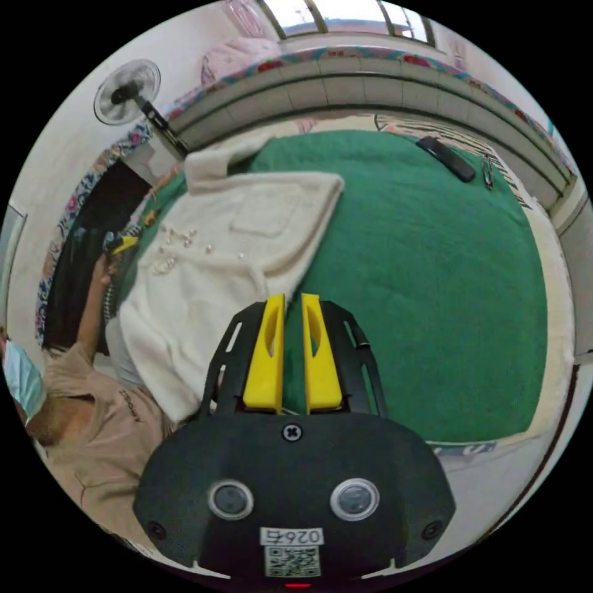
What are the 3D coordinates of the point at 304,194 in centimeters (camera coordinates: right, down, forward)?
(1.6, -23.0, 34.0)

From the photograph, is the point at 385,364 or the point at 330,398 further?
the point at 385,364

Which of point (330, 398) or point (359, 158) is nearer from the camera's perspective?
point (330, 398)

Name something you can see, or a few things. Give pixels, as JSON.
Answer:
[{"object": "person", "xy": [92, 419]}]

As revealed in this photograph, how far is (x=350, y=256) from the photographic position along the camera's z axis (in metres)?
0.29

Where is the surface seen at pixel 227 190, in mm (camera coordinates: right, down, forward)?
(-216, -334, 444)

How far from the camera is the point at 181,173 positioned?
0.69m

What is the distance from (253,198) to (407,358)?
1.558ft

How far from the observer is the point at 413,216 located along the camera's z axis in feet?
0.91

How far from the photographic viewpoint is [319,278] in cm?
30.4

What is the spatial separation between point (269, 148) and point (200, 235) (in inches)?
15.41

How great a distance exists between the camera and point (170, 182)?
0.72 meters

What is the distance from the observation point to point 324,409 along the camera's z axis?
0.197ft

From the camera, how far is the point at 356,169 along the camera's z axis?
13.64 inches

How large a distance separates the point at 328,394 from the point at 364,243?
0.955 ft

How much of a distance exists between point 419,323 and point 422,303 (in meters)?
0.03

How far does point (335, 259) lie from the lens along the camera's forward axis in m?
0.30

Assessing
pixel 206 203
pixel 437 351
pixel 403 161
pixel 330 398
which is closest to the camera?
pixel 330 398
